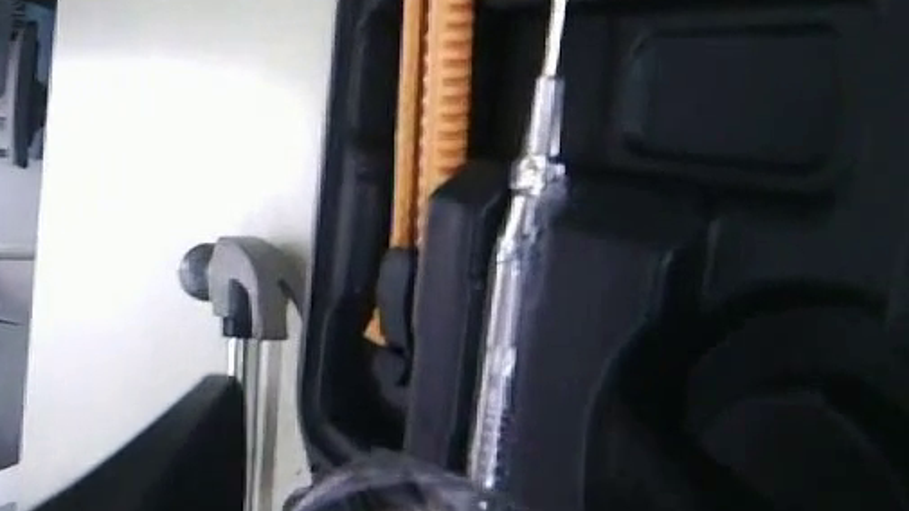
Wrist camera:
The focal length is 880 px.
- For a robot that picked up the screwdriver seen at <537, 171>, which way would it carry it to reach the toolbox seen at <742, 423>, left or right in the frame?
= right
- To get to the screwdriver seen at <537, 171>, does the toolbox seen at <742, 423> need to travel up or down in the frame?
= up
